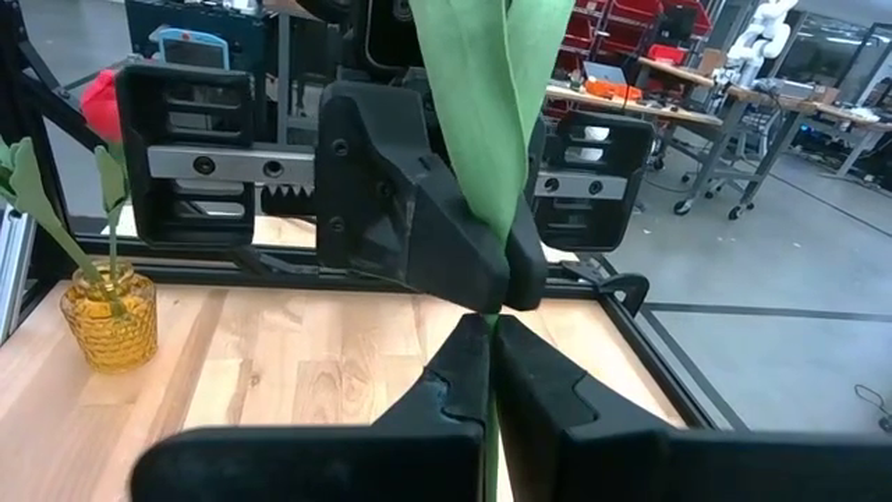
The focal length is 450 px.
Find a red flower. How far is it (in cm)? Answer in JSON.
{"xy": [101, 96], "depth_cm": 25.3}
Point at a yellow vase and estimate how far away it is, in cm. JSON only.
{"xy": [113, 322], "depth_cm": 41.5}
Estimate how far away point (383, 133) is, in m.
0.130
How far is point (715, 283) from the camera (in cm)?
269.1
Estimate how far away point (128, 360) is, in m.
0.439
